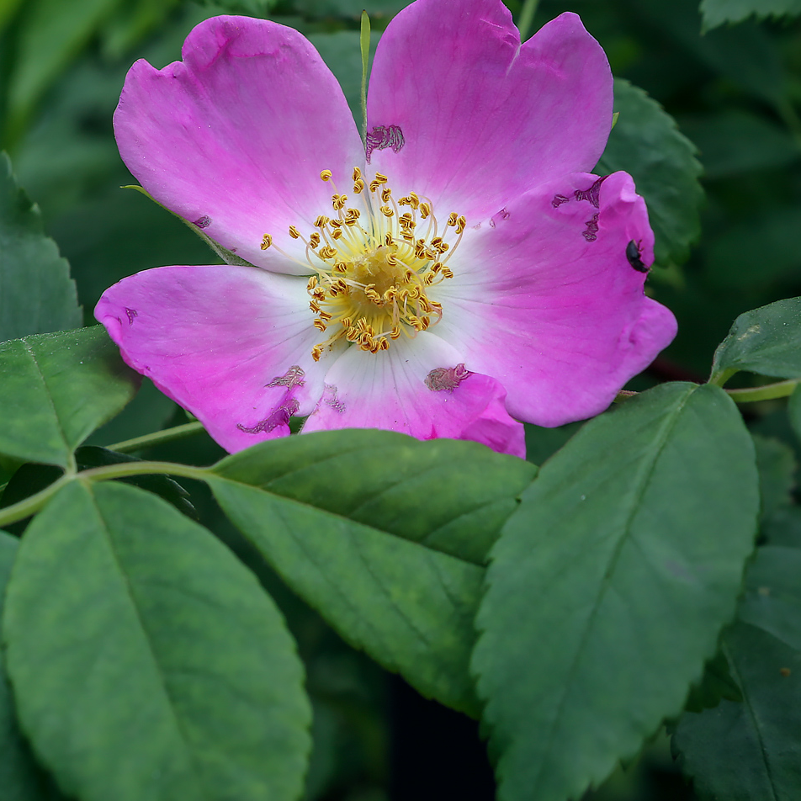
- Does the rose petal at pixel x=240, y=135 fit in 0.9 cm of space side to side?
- No.
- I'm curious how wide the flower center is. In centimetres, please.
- The flower center: about 1.8 cm.
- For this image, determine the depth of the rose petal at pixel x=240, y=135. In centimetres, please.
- Estimated at 14.3 cm.
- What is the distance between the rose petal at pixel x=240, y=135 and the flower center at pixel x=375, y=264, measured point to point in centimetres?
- That's roughly 2.2 cm.
